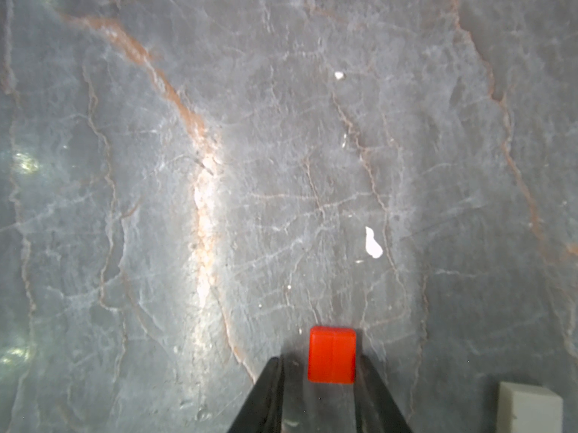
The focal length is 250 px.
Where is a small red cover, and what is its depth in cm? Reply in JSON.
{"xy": [332, 354], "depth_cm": 9.2}
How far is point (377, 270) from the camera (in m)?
0.099
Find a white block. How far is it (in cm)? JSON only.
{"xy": [530, 416], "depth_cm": 8.9}
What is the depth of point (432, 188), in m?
0.100
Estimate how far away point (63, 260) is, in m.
0.100
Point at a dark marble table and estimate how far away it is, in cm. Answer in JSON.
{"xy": [317, 175], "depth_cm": 10.1}
